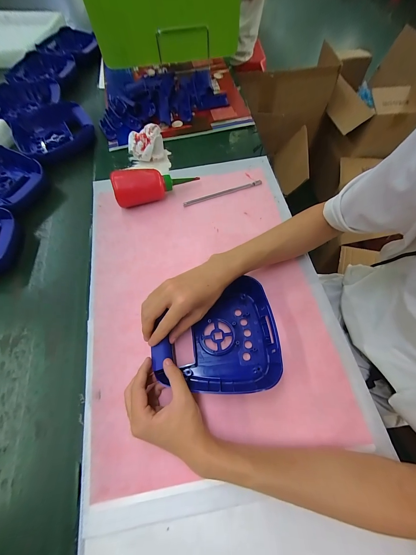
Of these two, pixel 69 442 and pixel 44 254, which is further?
pixel 44 254

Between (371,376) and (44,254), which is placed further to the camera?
(44,254)

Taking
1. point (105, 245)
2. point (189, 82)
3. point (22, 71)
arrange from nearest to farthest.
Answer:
point (105, 245) < point (189, 82) < point (22, 71)

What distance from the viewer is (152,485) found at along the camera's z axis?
266 millimetres

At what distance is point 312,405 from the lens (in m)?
0.308

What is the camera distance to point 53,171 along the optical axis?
537 millimetres

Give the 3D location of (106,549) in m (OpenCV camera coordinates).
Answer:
(-0.117, 0.313, 0.236)

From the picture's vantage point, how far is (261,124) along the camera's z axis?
3.601 ft

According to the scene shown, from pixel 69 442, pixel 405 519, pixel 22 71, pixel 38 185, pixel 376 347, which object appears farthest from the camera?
pixel 22 71

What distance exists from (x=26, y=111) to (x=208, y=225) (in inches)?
24.06

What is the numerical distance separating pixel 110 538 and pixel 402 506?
317mm

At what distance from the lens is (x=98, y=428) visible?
0.292 m

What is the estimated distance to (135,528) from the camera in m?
0.245

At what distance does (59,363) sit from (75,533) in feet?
0.702

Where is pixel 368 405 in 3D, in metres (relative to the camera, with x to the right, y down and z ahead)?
(0.224, 0.180, 0.304)

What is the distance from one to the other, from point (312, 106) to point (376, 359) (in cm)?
122.7

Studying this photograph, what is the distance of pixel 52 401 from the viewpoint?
1.052 ft

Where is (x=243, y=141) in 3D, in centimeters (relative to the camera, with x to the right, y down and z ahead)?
(8.5, -32.8, 57.5)

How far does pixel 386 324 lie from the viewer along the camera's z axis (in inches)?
14.63

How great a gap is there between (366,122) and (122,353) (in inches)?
53.68

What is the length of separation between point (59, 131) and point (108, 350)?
57.9 cm

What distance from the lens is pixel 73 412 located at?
31.3cm

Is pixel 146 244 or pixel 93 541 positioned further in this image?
pixel 146 244
